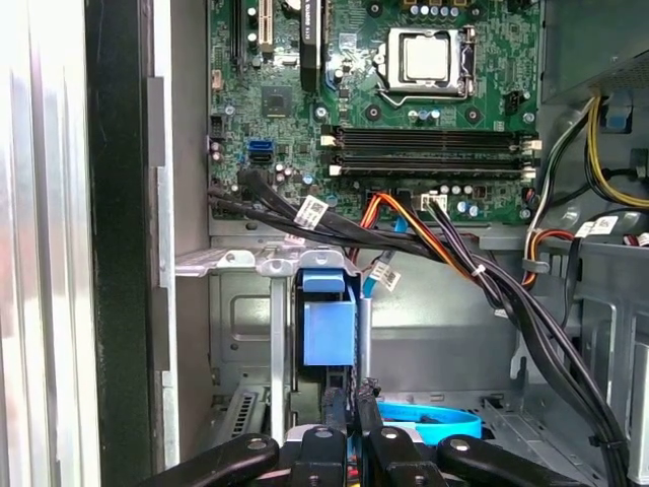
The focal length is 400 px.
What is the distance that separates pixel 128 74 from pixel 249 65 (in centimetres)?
16.9

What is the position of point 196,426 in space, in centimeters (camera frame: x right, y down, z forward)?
(-8.0, 11.2, 24.9)

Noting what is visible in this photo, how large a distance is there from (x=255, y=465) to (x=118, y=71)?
132 millimetres

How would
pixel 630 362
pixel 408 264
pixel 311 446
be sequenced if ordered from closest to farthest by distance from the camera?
pixel 311 446 → pixel 630 362 → pixel 408 264

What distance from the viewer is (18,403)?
0.143m

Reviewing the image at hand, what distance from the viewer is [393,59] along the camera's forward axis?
0.290 meters

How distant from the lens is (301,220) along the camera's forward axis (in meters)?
0.234

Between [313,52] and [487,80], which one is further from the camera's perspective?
[487,80]

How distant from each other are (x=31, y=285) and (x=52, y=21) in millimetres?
91

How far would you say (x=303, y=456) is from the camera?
0.324ft

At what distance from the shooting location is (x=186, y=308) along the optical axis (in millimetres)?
249

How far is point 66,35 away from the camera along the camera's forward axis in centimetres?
13.6

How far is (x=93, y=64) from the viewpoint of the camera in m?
0.136

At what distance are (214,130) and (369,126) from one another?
4.43 inches

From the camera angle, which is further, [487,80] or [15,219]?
[487,80]

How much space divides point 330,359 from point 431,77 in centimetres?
22.5

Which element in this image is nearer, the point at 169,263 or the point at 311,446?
the point at 311,446

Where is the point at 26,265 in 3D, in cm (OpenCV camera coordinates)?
(-10.5, 0.6, 14.0)

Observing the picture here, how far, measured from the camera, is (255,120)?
29.1 cm

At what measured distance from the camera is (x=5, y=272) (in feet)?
0.457

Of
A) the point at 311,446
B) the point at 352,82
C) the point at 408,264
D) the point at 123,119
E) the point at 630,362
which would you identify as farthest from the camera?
the point at 408,264

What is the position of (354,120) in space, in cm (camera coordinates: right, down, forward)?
(2.2, -9.4, 29.6)

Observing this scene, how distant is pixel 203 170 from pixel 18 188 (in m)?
0.147
